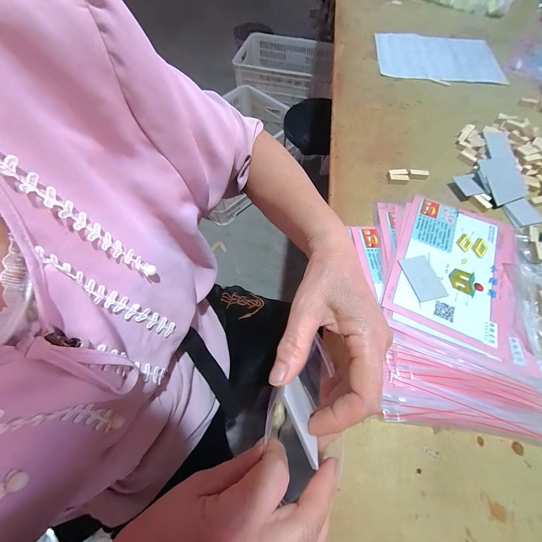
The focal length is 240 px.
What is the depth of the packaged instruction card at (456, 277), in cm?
32.5
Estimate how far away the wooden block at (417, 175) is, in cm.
40.1
